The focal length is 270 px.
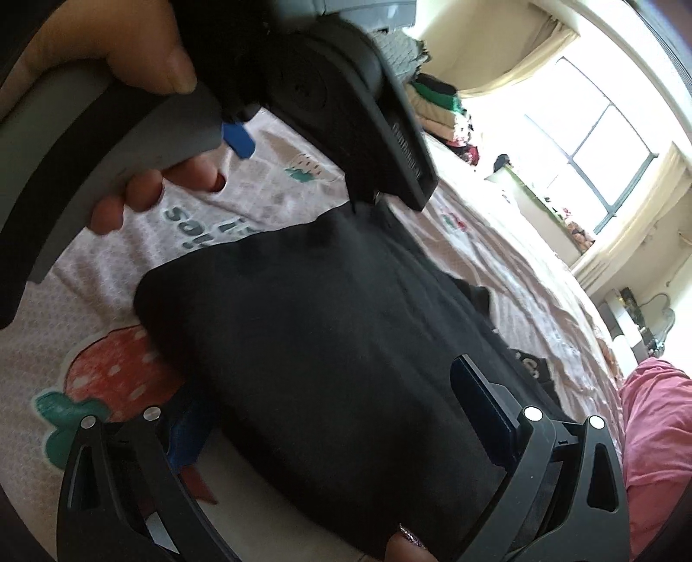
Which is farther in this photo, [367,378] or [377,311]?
[377,311]

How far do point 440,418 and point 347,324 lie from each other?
0.220 ft

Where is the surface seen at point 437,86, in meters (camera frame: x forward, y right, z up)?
(1.350, 0.632, 1.338)

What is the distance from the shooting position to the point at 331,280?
137mm

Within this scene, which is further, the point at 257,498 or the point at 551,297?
the point at 551,297

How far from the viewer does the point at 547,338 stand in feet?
1.034

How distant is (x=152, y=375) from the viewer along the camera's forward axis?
78 mm

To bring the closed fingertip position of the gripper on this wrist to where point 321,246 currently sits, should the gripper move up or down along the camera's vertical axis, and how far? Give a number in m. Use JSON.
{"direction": "up", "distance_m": 0.058}

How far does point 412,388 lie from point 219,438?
8.9 centimetres

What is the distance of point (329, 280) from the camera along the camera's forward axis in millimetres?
136

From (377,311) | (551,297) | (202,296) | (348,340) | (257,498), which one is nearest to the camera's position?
(257,498)

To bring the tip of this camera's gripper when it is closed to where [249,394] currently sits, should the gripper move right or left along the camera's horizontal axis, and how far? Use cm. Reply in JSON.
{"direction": "left", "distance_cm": 3.4}

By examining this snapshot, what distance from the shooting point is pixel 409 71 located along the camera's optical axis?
128.1 cm

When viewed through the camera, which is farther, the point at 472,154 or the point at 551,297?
the point at 472,154

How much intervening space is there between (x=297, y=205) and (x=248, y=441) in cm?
18.2

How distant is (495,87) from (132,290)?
2.652 meters

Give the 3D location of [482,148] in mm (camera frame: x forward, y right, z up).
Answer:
(1805, 1163, 1137)

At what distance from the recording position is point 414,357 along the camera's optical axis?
133 millimetres

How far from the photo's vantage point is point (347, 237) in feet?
0.551

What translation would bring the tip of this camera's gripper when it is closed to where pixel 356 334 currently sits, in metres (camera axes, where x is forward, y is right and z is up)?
(-0.007, 0.005, 0.013)

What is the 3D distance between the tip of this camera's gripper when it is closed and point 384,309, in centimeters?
3.5

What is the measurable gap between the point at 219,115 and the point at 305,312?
0.090m

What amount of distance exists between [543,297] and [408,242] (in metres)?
0.408

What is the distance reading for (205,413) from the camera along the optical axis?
75 mm

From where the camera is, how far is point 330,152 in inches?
3.88

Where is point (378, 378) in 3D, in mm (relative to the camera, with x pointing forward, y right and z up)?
(113, 16, -43)

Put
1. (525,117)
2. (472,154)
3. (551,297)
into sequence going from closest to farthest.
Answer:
(551,297) → (472,154) → (525,117)
